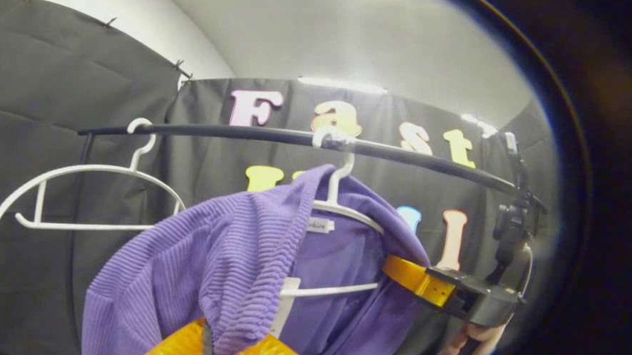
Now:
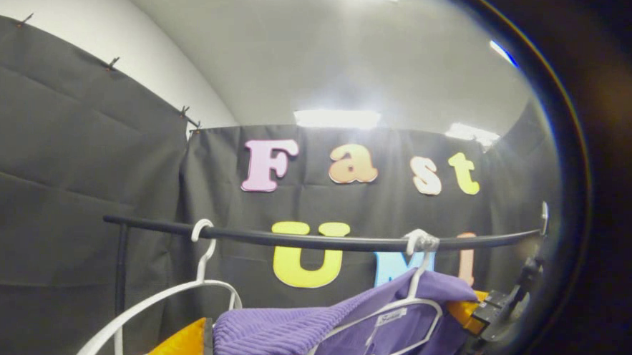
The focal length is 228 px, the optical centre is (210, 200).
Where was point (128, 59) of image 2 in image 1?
[129, 21]
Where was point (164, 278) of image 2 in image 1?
[138, 214]
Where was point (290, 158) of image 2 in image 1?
[274, 108]
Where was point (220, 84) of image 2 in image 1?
[225, 44]
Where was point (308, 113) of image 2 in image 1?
[313, 79]
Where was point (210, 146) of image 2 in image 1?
[198, 94]
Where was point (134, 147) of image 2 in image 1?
[123, 92]
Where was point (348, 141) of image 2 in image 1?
[335, 98]
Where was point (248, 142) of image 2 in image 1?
[234, 92]
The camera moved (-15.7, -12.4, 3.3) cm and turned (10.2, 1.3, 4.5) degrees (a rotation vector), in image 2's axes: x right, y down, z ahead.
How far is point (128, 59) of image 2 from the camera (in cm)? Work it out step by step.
In image 1: (129, 21)
Lens distortion: too large to triangulate
Depth by eye: about 132.2 cm
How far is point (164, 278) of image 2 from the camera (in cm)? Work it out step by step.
In image 1: (138, 214)
Lens distortion: too large to triangulate
Depth by eye: about 105.9 cm
